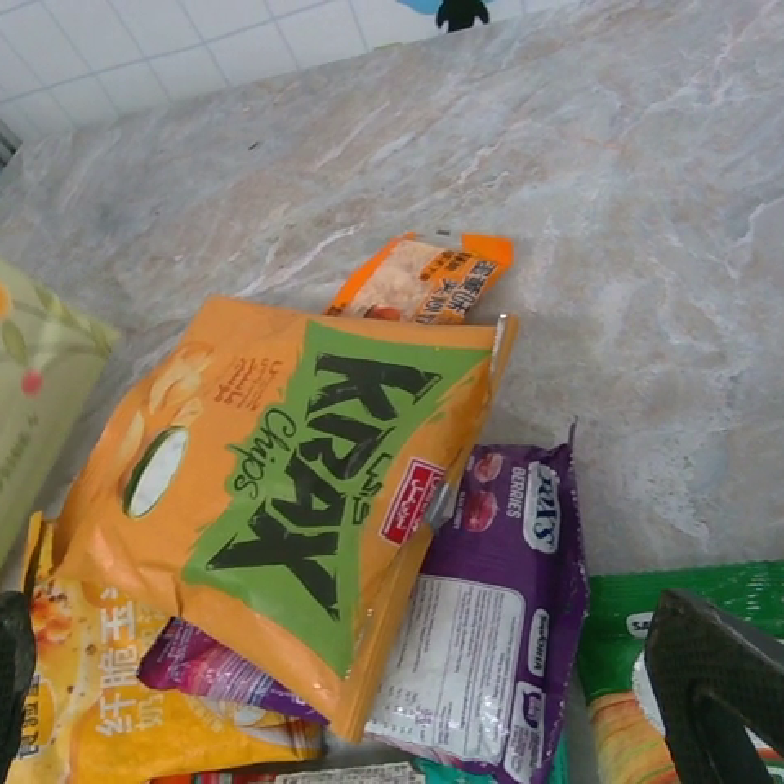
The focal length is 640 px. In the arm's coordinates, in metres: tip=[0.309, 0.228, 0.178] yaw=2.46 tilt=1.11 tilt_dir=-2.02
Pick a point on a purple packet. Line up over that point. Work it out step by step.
Purple packet: at (479, 668)
Spot straight below the gripper: (530, 736)
Offset right in the picture ≈ -0.011 m
Offset up in the picture ≈ 0.020 m
Picture right, in the arm's axes = (cos(yaw), sin(yaw)) = (cos(2.46), sin(2.46)) = (-0.777, 0.630)
Picture up, in the arm's axes = (-sin(yaw), cos(yaw)) = (-0.630, -0.777)
Move = offset right × picture right + offset up × picture up = -0.011 × (-0.777, 0.630) + 0.020 × (-0.630, -0.777) = (-0.004, -0.022) m
New position = tip + move = (0.309, 0.228) + (-0.004, -0.022) = (0.305, 0.206) m
Distance to move = √((-0.004)² + (-0.022)²) = 0.022 m
Lined up already (within 0.02 m)? 0.022 ≥ 0.02, so no
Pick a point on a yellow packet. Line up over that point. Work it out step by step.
Yellow packet: at (98, 727)
Spot straight below the gripper: (530, 736)
Offset right in the picture ≈ -0.169 m
Offset up in the picture ≈ 0.010 m
Picture right, in the arm's axes = (cos(yaw), sin(yaw)) = (cos(2.46), sin(2.46)) = (-0.777, 0.630)
Picture up, in the arm's axes = (-sin(yaw), cos(yaw)) = (-0.630, -0.777)
Move = offset right × picture right + offset up × picture up = -0.169 × (-0.777, 0.630) + 0.010 × (-0.630, -0.777) = (0.125, -0.114) m
New position = tip + move = (0.309, 0.228) + (0.125, -0.114) = (0.434, 0.114) m
Distance to move = √(0.125² + (-0.114)²) = 0.169 m
Lined up already (within 0.02 m)? 0.169 ≥ 0.02, so no
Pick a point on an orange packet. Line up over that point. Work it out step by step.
Orange packet: at (417, 281)
Spot straight below the gripper: (530, 736)
Offset right in the picture ≈ -0.022 m
Offset up in the picture ≈ 0.211 m
Picture right, in the arm's axes = (cos(yaw), sin(yaw)) = (cos(2.46), sin(2.46)) = (-0.777, 0.630)
Picture up, in the arm's axes = (-sin(yaw), cos(yaw)) = (-0.630, -0.777)
Move = offset right × picture right + offset up × picture up = -0.022 × (-0.777, 0.630) + 0.211 × (-0.630, -0.777) = (-0.116, -0.178) m
New position = tip + move = (0.309, 0.228) + (-0.116, -0.178) = (0.193, 0.050) m
Distance to move = √((-0.116)² + (-0.178)²) = 0.212 m
Lined up already (within 0.02 m)? 0.212 ≥ 0.02, so no
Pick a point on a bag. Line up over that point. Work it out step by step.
Bag: at (253, 490)
Spot straight below the gripper: (530, 736)
Offset right in the picture ≈ -0.080 m
Offset up in the picture ≈ 0.083 m
Picture right, in the arm's axes = (cos(yaw), sin(yaw)) = (cos(2.46), sin(2.46)) = (-0.777, 0.630)
Picture up, in the arm's axes = (-sin(yaw), cos(yaw)) = (-0.630, -0.777)
Move = offset right × picture right + offset up × picture up = -0.080 × (-0.777, 0.630) + 0.083 × (-0.630, -0.777) = (0.010, -0.115) m
New position = tip + move = (0.309, 0.228) + (0.010, -0.115) = (0.319, 0.113) m
Distance to move = √(0.010² + (-0.115)²) = 0.115 m
Lined up already (within 0.02 m)? 0.115 ≥ 0.02, so no
